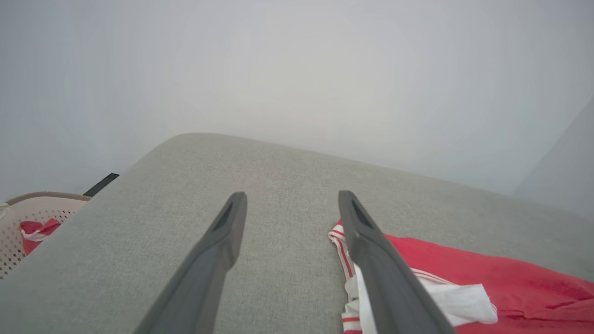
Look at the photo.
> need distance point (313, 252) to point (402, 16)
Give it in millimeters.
Straight line: 537 mm.
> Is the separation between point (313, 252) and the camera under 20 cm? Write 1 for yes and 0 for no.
0
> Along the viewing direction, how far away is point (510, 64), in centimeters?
Somewhere near 54.4 cm.
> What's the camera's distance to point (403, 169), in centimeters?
73.4 cm or so.
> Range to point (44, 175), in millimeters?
It's roughly 617 mm from the lens.
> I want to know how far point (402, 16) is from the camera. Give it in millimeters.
The camera is 503 mm from point (402, 16).
